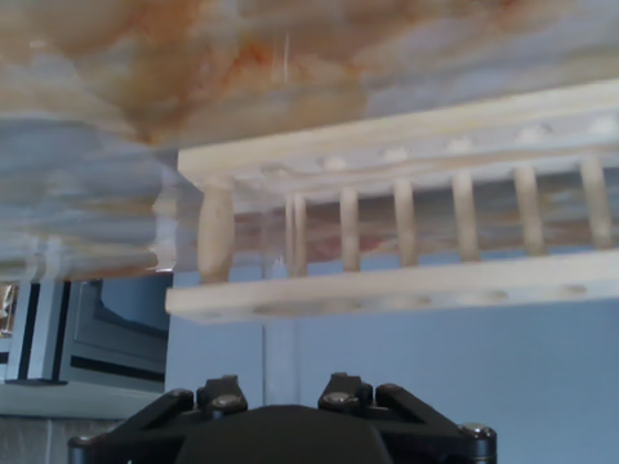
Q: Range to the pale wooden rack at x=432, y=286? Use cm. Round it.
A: 23 cm.
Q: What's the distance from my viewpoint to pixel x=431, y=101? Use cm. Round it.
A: 26 cm.
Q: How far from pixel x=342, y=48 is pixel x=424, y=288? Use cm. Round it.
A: 10 cm.
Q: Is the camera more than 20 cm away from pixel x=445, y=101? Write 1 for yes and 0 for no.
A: 1
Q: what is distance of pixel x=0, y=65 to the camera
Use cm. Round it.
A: 23 cm.
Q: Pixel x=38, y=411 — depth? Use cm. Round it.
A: 134 cm.
